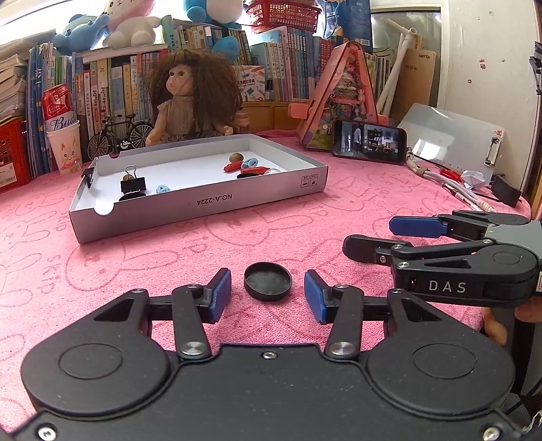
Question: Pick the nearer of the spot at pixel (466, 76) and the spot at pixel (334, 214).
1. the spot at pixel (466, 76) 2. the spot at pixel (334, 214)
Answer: 2

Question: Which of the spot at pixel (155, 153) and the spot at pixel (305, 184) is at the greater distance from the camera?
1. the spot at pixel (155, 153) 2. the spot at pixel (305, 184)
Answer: 1

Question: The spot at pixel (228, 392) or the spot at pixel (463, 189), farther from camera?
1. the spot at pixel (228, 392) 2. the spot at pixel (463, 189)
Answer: 2

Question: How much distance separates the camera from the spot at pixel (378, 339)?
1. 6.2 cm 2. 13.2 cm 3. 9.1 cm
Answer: 2

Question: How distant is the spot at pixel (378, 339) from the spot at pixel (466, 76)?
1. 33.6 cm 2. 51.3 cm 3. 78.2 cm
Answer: 3

